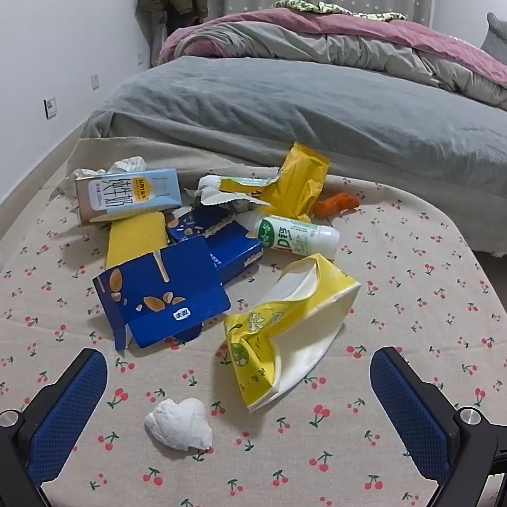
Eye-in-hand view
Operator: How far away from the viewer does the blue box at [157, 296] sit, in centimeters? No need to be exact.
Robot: About 25 cm.
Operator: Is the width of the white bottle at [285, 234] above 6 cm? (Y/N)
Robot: N.
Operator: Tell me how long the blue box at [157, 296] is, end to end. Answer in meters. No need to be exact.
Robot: About 0.10 m.
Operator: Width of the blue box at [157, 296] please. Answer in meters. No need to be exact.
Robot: About 0.07 m.
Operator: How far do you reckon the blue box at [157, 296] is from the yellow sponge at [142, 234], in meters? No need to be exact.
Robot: About 0.08 m.
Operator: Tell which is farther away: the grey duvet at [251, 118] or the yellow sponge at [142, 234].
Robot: The grey duvet.
